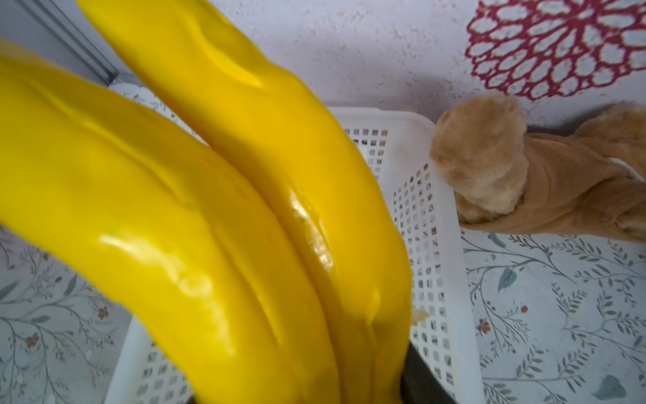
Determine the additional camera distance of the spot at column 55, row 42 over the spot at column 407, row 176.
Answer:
about 164 mm
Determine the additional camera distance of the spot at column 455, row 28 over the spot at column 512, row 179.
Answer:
about 48 mm
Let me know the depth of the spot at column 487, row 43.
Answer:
about 236 mm
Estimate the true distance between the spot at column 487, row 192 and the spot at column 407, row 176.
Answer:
about 78 mm
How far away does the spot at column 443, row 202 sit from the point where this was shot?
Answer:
about 206 mm
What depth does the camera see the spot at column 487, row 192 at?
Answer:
about 192 mm
